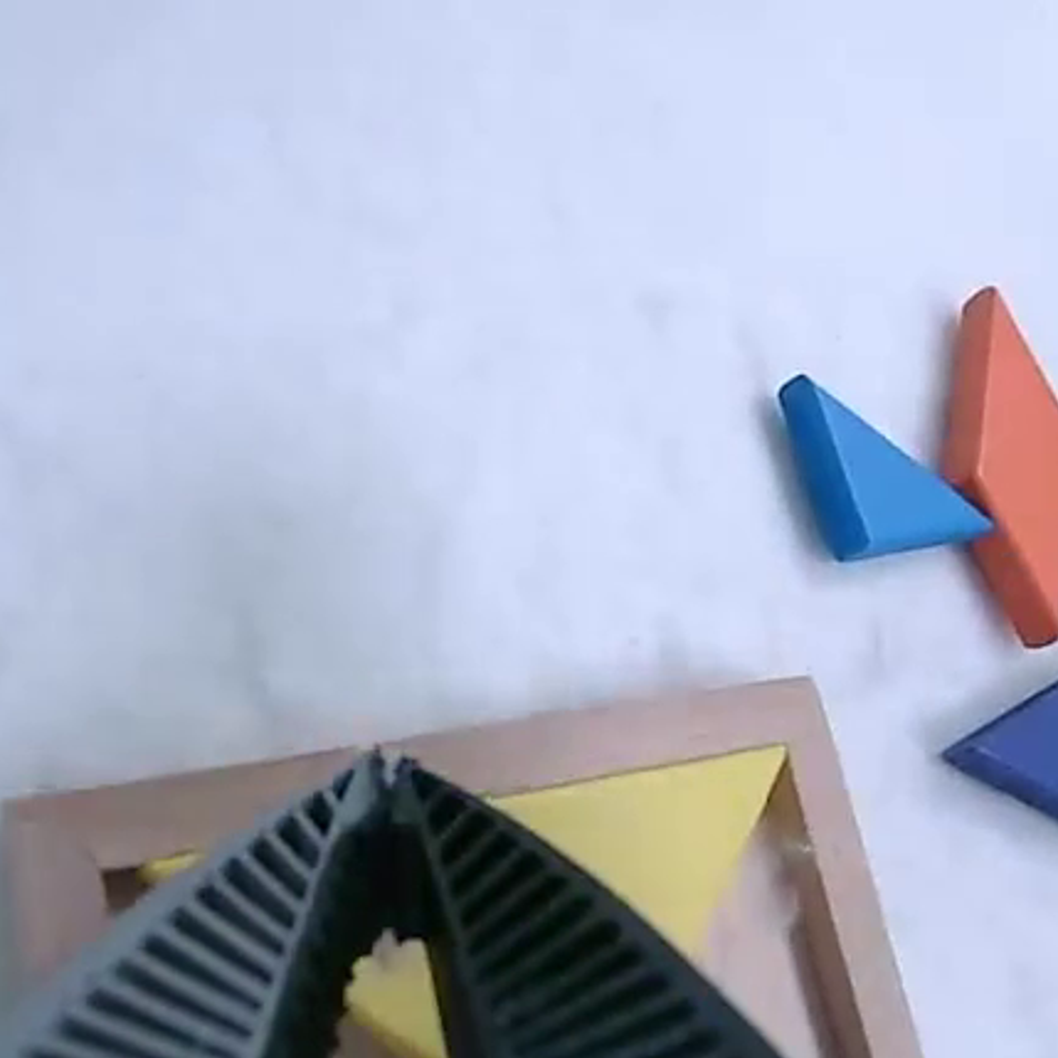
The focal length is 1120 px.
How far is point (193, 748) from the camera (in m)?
0.14
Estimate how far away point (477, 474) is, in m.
0.16
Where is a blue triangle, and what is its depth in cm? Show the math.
Position in the image: (869, 477)
Opposite edges: (821, 540), (895, 444)
Size in pixels = √((895 − 821)² + (540 − 444)²) = 121 px
True size ≈ 2.0 cm
Distance from the camera = focal length × true size ÷ size in pixels = 1120 × 2.0 ÷ 121 = 18.5 cm
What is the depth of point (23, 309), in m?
0.14
